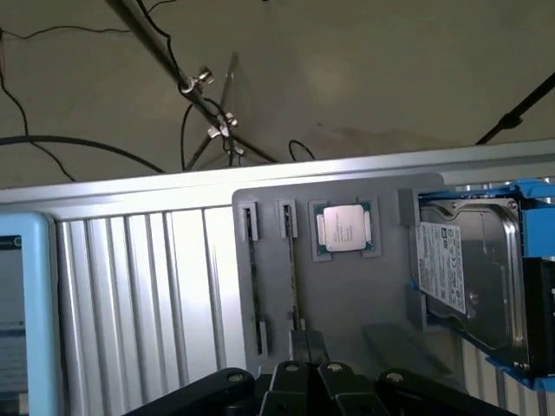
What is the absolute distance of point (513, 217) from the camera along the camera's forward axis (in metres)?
0.187

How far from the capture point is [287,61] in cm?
120.7

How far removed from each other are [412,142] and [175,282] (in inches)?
43.09

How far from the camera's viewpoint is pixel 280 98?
120.5cm

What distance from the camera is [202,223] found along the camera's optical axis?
34.1 cm

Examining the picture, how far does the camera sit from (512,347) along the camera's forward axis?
7.57 inches

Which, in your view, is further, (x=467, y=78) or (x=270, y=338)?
(x=467, y=78)

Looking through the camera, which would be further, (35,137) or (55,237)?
(35,137)

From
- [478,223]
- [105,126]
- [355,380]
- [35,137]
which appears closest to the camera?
[355,380]

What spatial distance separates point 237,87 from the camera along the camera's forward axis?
1.203m

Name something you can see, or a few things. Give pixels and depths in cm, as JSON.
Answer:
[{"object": "blue-framed hard drive", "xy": [473, 277], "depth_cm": 22.2}, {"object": "grey holder tray", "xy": [347, 287], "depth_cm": 33.2}, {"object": "processor chip", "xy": [344, 227], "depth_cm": 31.8}, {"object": "ram", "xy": [294, 277], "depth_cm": 32.6}]

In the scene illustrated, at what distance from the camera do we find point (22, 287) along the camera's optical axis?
307 millimetres

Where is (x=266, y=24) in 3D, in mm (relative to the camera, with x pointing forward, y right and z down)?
(1206, -36, -667)

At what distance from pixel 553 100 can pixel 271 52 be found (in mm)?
1007

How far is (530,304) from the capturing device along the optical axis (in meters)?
0.184

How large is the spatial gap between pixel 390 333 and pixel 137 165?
111.1 cm

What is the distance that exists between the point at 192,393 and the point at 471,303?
205mm

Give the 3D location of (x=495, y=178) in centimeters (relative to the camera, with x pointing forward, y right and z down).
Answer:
(33.9, 22.0, -3.4)
